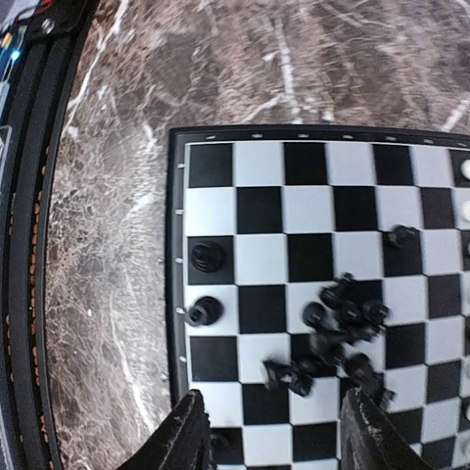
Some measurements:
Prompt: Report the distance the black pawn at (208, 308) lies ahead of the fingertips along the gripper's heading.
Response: Roughly 9.7 cm

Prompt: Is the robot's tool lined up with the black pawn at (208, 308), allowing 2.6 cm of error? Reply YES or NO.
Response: NO

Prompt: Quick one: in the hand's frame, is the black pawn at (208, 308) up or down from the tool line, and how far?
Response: 3.7 cm down

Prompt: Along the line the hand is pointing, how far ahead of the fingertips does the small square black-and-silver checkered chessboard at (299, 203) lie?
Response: Roughly 14.3 cm

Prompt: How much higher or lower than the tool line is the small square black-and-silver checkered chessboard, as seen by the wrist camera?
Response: 1.3 cm up

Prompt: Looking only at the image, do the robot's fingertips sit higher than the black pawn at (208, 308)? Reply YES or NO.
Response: NO

